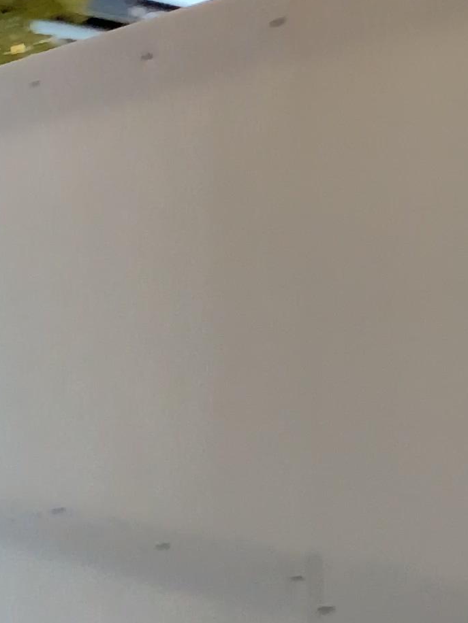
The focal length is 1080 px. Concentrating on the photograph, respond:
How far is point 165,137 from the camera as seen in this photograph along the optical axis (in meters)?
2.11

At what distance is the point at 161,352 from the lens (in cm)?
214

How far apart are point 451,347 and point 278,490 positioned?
453 mm

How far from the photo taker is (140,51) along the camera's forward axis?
2.16m

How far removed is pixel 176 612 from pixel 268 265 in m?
0.74

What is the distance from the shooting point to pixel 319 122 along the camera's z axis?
1.83m

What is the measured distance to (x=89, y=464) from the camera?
7.64ft

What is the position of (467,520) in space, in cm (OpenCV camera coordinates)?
(35, 32, 164)

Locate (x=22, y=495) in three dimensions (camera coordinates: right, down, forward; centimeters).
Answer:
(-50, 43, 252)

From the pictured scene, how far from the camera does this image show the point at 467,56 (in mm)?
1619

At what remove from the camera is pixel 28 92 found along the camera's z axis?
245cm

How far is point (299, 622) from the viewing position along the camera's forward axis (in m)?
1.90

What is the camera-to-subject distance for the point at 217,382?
2025 mm

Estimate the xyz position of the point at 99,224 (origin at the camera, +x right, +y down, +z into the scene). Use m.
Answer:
(-0.28, -0.18, 2.27)
